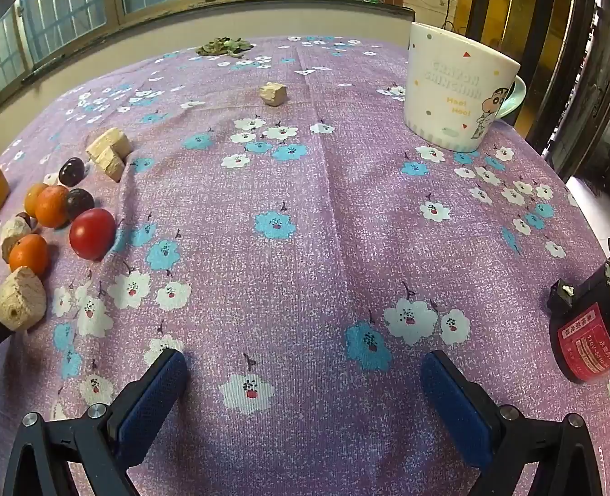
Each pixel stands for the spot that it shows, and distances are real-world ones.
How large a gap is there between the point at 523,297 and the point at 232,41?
59.1 centimetres

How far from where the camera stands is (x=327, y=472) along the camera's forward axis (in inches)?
3.07

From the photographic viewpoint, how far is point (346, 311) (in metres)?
0.12

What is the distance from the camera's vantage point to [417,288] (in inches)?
5.10

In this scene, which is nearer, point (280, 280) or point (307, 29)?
point (280, 280)

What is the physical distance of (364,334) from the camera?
114mm

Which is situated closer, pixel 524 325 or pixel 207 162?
pixel 524 325

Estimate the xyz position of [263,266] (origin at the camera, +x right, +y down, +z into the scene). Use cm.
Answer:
(-2.0, 0.9, 13.7)

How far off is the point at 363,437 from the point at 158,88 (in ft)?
1.49

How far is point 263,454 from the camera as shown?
82 millimetres

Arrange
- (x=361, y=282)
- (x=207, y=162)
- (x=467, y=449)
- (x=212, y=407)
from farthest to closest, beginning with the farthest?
(x=207, y=162)
(x=361, y=282)
(x=212, y=407)
(x=467, y=449)

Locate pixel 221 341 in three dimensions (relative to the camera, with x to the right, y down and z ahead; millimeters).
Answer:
(-36, 40, 113)

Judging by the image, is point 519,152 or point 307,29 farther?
point 307,29

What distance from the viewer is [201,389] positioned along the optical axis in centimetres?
9.8

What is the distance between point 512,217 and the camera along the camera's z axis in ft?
0.54

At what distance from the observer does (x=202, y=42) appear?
3.081 ft

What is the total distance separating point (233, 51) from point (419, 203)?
1.533 ft

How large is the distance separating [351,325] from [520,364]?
0.305 feet

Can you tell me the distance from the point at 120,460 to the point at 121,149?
0.744ft

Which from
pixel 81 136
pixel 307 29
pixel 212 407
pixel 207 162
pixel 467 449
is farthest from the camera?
pixel 307 29

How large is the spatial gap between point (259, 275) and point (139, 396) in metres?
0.08

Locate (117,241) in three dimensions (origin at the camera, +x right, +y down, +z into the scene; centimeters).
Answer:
(-11.3, -0.6, 14.1)

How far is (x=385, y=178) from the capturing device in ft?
0.60
